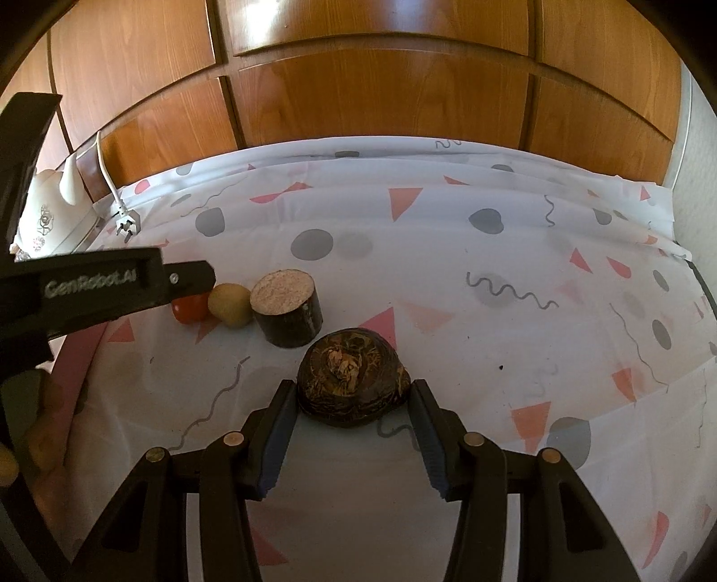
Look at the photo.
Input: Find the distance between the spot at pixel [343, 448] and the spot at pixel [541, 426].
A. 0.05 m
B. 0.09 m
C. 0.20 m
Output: B
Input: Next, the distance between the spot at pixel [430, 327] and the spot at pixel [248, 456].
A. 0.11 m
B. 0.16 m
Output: A
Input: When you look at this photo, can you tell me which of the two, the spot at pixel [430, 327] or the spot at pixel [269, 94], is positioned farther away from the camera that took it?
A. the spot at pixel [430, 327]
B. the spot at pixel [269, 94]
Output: B
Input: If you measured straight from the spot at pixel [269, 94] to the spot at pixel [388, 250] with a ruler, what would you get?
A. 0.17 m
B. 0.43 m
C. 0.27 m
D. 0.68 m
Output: C
